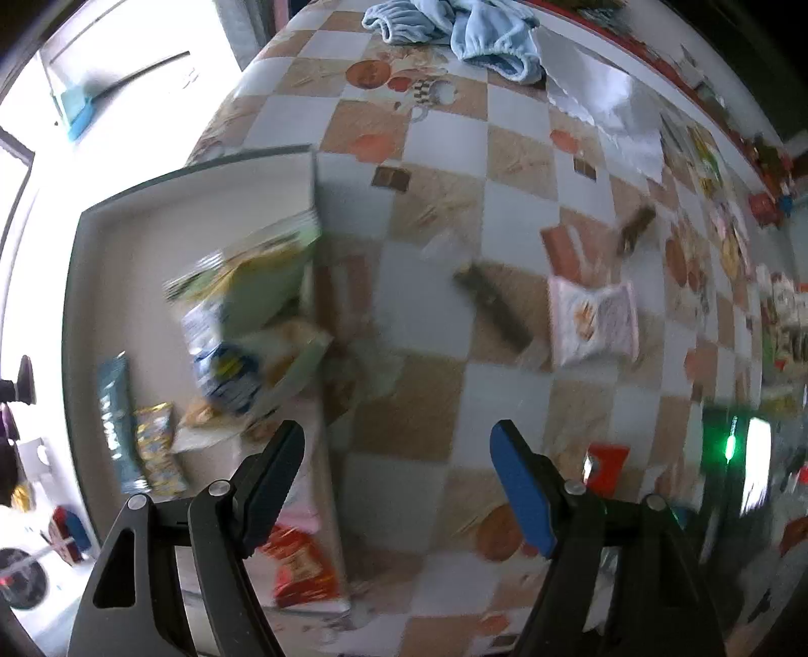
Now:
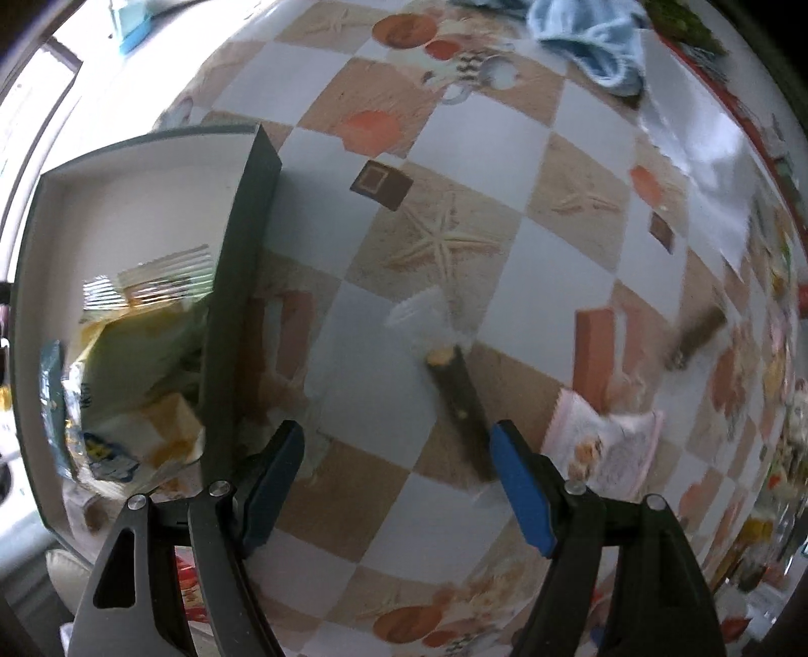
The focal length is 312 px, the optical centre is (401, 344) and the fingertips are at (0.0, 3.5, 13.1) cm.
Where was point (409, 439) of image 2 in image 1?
[459, 334]
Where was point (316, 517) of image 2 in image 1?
[403, 429]
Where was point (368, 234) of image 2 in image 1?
[392, 210]
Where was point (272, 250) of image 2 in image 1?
[328, 233]
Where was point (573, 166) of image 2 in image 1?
[510, 142]
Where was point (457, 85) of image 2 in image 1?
[418, 107]
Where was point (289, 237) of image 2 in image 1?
[338, 223]
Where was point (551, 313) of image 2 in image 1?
[524, 235]
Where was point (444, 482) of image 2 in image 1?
[493, 364]
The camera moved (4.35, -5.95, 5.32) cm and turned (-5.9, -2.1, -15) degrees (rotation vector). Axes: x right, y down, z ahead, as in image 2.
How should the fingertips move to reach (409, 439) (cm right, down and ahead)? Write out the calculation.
Same point in image 1: (459, 334)
Lens distortion: small
With the camera's turn undone = (459, 334) rotated by (5.9, 2.1, 15) degrees = (476, 319)
Parallax in y = 319 - 439 = -120 px
Pixels from centre = 319 - 344 = -25 px
Depth = (focal length × move down - pixels from centre × move ahead) / parallax = (312 × (-5.95) - (-25) × 5.32) / (-120) = (-1856.4 - (-133)) / (-120) = -1723.4 / (-120) = 14.4 cm
Right of the camera = (x - centre x) × depth / focal length = (409 - 401) × 14.4 / 312 = 0.4 cm
Down from the camera = (y - centre y) × depth / focal length = (439 - 344) × 14.4 / 312 = 4.4 cm
Offset = (right, down, depth) - fingertips = (0.4, 4.4, 14.4) - (0.0, 3.5, 13.1) = (0.4, 0.9, 1.3) cm
Between the fingers? maybe
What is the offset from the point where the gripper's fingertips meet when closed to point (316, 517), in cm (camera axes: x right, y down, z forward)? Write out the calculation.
Same point in image 1: (403, 429)
Lens distortion: too large to triangulate
Estimated depth ≈ 14.5 cm
Right of the camera ≈ -4.6 cm
Down from the camera ≈ 9.3 cm
Offset = (right, down, depth) - fingertips = (-4.6, 9.3, 14.5) - (0.0, 3.5, 13.1) = (-4.6, 5.8, 1.4) cm
Between the fingers? no
